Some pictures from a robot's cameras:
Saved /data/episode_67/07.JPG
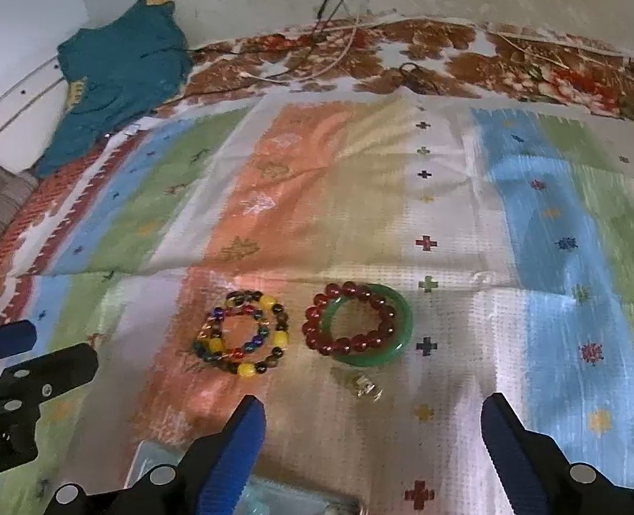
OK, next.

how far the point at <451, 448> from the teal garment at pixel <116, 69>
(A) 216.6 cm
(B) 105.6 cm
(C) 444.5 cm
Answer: B
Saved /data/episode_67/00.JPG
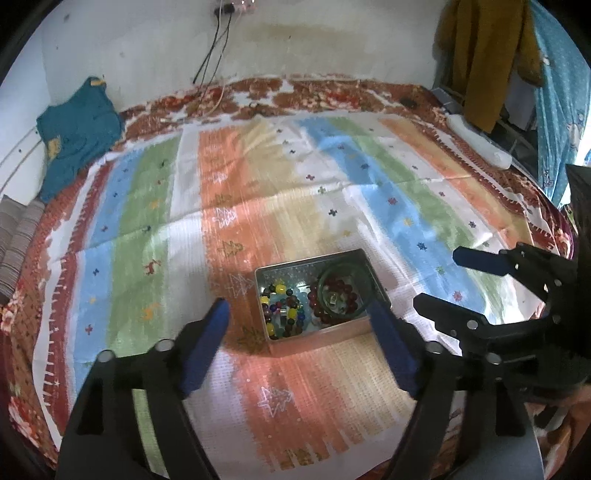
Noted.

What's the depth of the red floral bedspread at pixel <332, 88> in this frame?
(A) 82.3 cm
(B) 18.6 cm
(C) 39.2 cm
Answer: A
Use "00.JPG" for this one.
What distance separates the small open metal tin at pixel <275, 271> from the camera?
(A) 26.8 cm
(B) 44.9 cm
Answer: A
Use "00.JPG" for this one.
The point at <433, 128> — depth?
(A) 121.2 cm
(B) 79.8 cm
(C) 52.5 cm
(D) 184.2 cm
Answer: B
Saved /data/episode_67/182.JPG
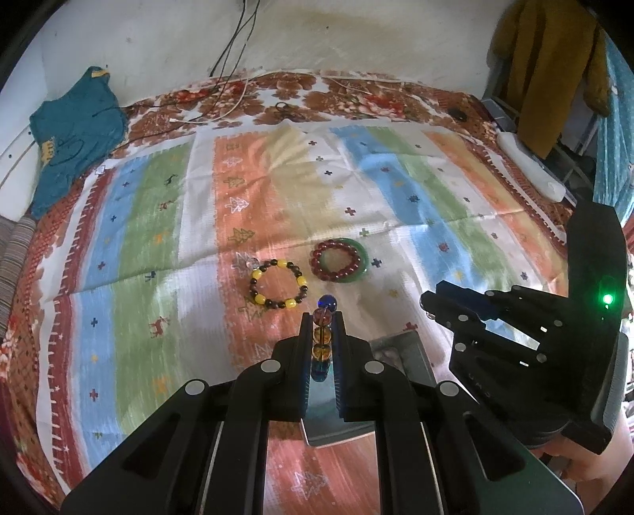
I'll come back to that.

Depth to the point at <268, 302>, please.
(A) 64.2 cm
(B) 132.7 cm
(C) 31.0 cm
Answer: C
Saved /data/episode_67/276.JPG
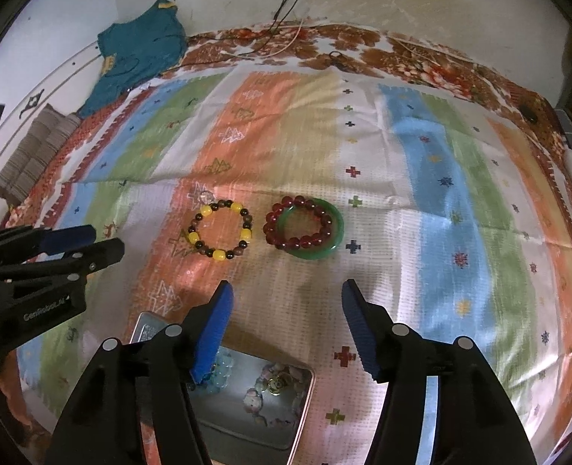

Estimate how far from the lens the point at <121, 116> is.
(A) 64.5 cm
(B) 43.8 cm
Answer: B
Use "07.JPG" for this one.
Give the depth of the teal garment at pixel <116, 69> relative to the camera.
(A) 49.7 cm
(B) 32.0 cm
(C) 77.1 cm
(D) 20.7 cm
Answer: C
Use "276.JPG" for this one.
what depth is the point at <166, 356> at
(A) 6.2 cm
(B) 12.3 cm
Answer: A
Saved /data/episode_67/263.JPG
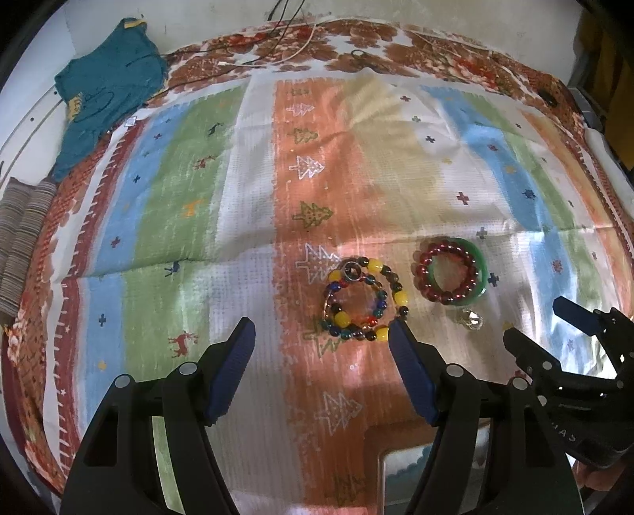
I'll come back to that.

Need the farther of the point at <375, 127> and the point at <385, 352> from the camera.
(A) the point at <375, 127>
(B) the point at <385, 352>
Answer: A
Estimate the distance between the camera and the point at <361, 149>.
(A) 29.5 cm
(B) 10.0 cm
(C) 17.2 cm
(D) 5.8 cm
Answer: A
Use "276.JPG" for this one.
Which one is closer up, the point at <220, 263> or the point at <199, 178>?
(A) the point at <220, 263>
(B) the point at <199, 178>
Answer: A
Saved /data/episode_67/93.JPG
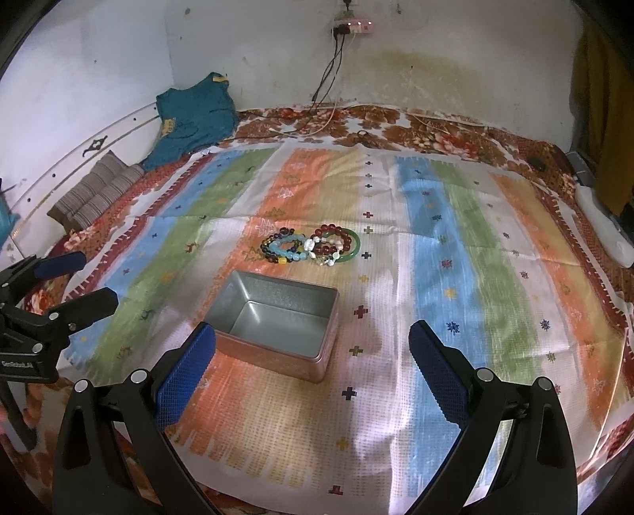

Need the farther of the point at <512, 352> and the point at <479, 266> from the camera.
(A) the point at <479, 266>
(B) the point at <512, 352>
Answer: A
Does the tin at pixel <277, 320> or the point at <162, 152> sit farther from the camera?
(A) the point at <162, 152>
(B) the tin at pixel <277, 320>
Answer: A
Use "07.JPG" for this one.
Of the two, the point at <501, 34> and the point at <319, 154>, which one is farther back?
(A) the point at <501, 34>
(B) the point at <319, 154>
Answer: A
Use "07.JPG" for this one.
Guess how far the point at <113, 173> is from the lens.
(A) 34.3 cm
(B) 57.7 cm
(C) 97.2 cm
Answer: B
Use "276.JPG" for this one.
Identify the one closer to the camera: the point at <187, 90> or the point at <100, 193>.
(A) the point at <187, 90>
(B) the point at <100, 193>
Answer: B
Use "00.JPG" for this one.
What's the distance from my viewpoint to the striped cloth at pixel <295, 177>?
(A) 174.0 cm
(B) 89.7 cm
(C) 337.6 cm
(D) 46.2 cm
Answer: D
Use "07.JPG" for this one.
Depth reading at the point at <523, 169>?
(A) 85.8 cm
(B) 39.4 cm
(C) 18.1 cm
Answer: B
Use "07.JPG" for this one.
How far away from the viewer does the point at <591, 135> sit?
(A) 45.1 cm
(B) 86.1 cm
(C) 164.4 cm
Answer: A
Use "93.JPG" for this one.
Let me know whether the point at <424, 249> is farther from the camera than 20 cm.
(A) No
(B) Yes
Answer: B
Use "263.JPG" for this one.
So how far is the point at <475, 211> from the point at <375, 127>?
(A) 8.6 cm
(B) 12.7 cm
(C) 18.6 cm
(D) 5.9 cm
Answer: C
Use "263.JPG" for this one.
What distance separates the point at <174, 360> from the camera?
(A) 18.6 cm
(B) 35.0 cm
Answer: A
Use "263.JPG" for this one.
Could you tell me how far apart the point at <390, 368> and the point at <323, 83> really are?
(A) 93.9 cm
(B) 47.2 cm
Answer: B
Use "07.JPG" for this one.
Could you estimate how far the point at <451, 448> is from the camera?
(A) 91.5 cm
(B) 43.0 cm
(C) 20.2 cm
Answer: C
